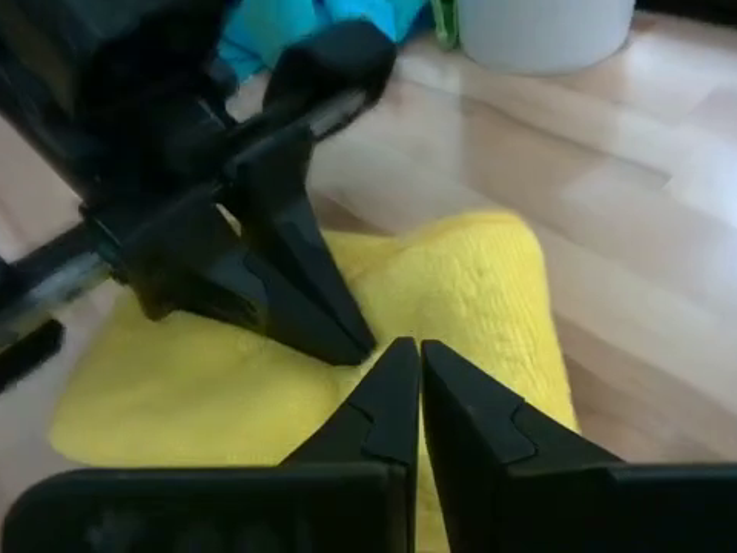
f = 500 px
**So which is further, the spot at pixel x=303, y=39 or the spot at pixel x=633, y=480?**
The spot at pixel x=303, y=39.

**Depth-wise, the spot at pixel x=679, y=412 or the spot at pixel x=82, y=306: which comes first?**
The spot at pixel x=679, y=412.

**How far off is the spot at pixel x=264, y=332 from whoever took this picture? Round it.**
0.17 meters.

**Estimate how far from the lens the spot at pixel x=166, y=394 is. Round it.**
0.16 meters.

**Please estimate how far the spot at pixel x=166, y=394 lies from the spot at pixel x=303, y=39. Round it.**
0.13 meters.

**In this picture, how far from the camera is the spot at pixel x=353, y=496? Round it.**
0.03 meters.

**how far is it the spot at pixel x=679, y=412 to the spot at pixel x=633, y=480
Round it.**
0.14 meters.

